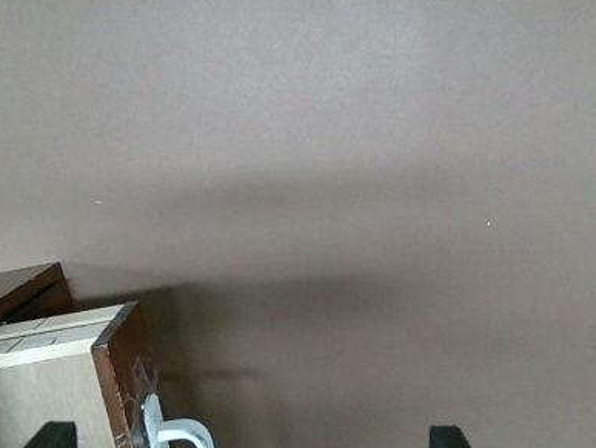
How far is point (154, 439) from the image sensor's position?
0.376 meters

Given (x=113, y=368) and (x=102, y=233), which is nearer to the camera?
(x=113, y=368)

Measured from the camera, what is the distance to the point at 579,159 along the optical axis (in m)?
0.493

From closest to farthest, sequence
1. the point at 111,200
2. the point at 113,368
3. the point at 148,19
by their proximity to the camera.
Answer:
1. the point at 113,368
2. the point at 148,19
3. the point at 111,200

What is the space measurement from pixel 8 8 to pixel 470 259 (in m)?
0.432

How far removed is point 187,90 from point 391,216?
0.199 meters

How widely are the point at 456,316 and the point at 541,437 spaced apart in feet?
0.476

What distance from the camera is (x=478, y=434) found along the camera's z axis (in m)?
0.549

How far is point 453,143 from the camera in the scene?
49.1 centimetres

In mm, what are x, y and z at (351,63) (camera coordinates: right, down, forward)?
(43, -129, 478)

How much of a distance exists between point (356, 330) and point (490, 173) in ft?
0.579

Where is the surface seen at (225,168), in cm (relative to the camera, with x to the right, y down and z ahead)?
(-6.1, -4.6, 49.7)

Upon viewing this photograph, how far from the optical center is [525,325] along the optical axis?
1.725 feet

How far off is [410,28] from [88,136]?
10.88 inches

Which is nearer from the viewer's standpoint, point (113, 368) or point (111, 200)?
point (113, 368)

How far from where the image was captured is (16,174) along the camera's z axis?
500 millimetres

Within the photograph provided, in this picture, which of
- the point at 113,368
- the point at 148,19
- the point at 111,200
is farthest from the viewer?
the point at 111,200

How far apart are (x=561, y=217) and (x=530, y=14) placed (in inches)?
6.64

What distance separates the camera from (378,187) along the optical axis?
50.0 centimetres

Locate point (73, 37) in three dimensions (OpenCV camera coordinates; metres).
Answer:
(-0.181, -0.150, 0.475)

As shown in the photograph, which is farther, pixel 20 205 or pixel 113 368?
pixel 20 205

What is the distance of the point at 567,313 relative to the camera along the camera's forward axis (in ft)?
1.715

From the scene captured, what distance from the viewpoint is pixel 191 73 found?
48.0 centimetres
